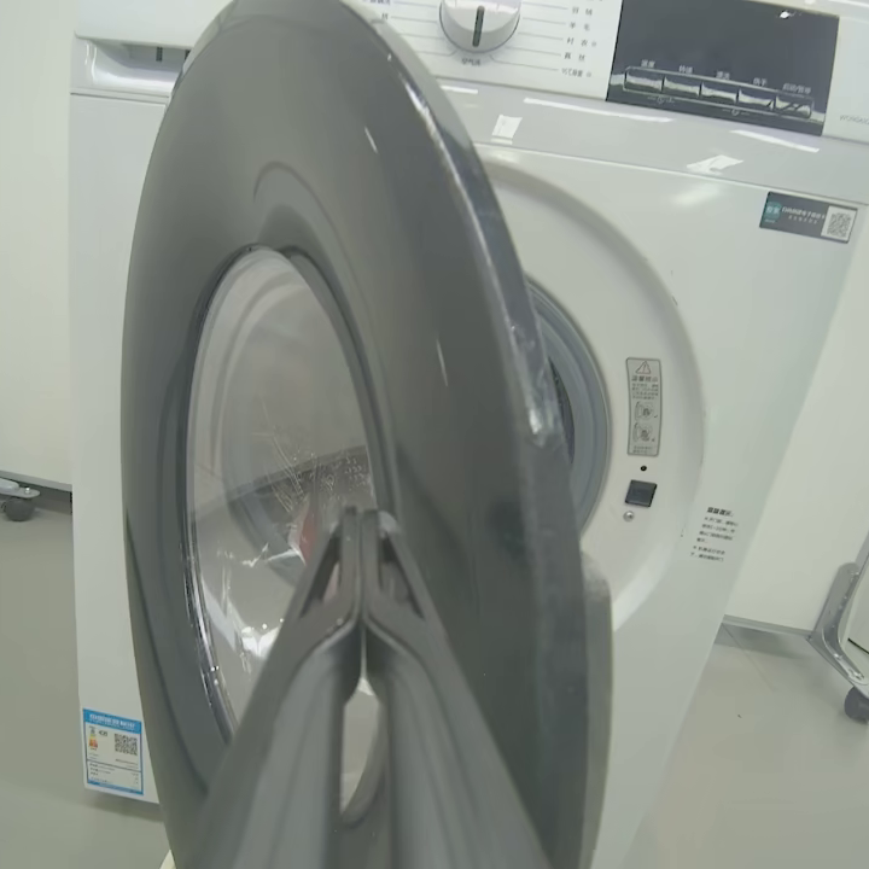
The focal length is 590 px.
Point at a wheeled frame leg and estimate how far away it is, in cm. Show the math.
Pixel: (828, 637)
Endpoints: (831, 589), (858, 720)
Apparent size = √((858 − 831)² + (720 − 589)²) = 134 px
Actual size ≈ 23.7 cm
Depth = focal length × actual size / apparent size = 590 × 23.7 / 134 = 104.4 cm
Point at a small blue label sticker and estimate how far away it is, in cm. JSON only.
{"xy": [110, 732], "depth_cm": 61.6}
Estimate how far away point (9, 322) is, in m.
1.133
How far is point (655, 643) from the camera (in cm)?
51.1
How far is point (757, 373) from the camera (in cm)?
43.9
